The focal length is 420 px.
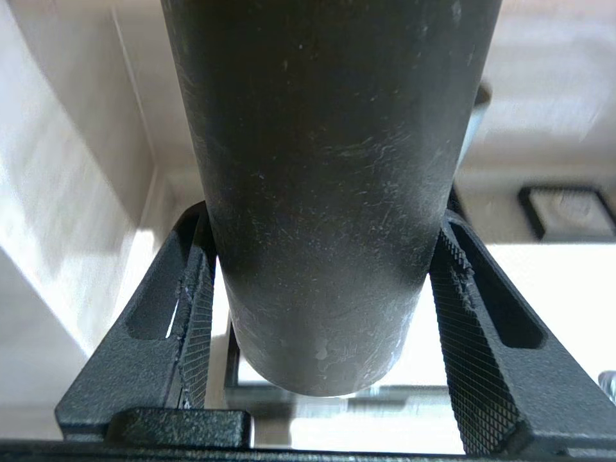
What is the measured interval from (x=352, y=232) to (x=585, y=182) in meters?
0.564

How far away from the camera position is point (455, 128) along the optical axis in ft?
0.268

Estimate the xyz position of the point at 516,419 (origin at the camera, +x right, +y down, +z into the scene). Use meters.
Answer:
(0.037, 0.033, 0.074)

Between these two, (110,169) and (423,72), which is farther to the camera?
(110,169)

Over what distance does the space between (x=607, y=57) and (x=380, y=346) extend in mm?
474

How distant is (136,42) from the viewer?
14.95 inches

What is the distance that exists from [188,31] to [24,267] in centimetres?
24.0

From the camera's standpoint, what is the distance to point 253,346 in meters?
0.122

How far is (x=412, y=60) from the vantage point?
0.067m

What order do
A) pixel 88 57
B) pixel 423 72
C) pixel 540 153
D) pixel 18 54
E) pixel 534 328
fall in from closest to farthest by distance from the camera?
pixel 423 72
pixel 534 328
pixel 18 54
pixel 88 57
pixel 540 153

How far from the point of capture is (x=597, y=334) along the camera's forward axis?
1.737ft

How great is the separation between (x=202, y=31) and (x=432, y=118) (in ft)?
0.141

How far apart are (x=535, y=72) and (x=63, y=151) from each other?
0.450 metres

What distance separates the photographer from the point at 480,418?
88mm

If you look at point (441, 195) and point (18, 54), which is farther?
point (18, 54)

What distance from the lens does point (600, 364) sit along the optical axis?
1.725ft

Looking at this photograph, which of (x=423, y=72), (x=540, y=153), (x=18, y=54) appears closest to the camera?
(x=423, y=72)

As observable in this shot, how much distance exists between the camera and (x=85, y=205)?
1.060 feet

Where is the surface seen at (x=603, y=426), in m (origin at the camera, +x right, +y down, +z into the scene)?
(0.049, 0.033, 0.071)

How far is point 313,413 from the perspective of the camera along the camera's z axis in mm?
333

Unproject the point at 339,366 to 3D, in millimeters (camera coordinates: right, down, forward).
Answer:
(9, 37, 115)

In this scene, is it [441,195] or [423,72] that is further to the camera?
[441,195]

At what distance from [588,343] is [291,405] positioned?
16.72 inches
